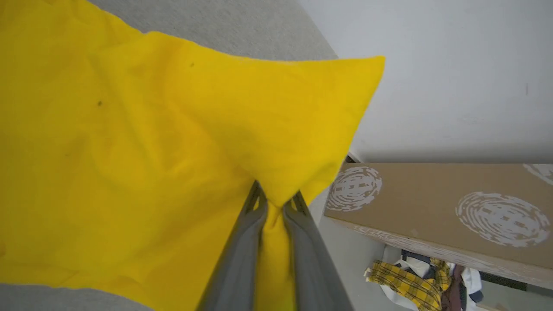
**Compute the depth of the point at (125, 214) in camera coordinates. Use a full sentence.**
The point at (125, 214) appears at a camera distance of 11.4 centimeters.

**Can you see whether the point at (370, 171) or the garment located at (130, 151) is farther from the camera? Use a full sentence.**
Comparing how far the point at (370, 171) and the garment located at (130, 151) are from the camera, the farther is the point at (370, 171).

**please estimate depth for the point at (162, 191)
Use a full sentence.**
The point at (162, 191) appears at a camera distance of 11.3 centimeters.

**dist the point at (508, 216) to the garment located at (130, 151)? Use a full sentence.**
Between the point at (508, 216) and the garment located at (130, 151), the distance is 71.9 centimeters.

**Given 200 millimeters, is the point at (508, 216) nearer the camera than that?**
No.

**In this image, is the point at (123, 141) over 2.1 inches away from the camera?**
Yes.

